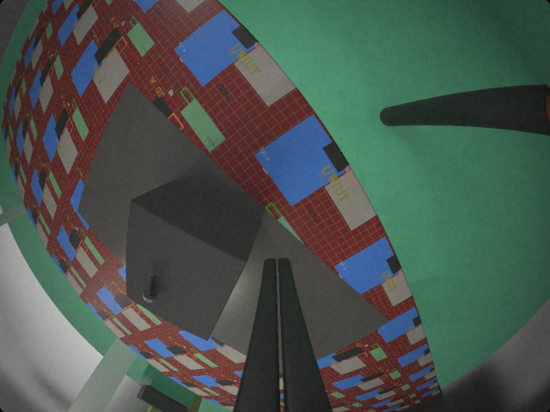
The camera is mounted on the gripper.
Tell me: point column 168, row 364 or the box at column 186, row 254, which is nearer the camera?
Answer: The box at column 186, row 254
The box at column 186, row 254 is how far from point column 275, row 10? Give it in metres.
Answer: 1.112 m
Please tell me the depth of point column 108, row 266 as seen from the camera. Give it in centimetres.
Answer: 27.9 cm
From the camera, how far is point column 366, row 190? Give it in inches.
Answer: 37.8 in
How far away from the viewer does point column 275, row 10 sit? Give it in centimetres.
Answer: 70.4 cm
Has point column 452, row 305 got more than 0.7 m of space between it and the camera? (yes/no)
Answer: Yes
